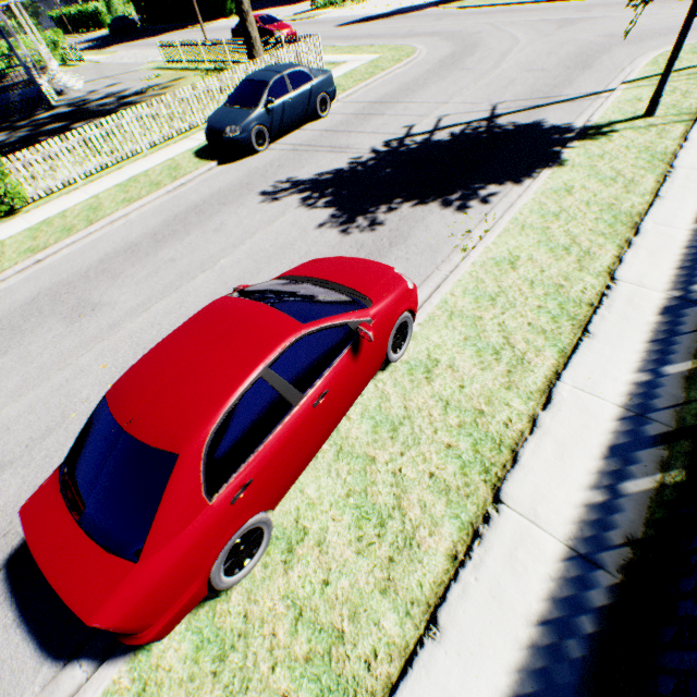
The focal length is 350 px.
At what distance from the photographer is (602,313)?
4914mm

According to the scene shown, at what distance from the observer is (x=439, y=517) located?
353 centimetres

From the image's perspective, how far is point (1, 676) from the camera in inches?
130

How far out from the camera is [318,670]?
2918 millimetres

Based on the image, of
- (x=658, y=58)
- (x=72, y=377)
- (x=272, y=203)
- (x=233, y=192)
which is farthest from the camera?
(x=658, y=58)

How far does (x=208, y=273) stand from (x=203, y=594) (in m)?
5.74

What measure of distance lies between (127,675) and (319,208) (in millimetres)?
8131

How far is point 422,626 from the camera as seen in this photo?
3008mm

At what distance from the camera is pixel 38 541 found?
9.37 feet

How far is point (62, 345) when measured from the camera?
6.30m

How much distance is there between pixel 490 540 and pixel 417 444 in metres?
1.16

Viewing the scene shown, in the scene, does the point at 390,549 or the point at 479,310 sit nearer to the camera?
the point at 390,549

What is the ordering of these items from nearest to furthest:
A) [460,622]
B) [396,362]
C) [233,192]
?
[460,622], [396,362], [233,192]

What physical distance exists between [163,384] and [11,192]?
39.1 ft

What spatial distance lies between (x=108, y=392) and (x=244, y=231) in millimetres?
5625

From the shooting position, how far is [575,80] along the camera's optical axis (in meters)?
11.3

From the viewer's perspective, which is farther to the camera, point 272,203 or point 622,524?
point 272,203

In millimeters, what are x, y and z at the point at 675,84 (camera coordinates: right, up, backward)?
(9068, 7318, -9656)

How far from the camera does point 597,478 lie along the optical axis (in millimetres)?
3561

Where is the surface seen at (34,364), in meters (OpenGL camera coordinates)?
(-5.48, -0.28, -6.08)

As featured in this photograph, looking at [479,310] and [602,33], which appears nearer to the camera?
[479,310]

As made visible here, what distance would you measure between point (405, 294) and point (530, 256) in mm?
2844

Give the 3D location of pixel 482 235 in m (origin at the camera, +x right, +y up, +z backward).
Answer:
(2.57, 2.15, -6.66)
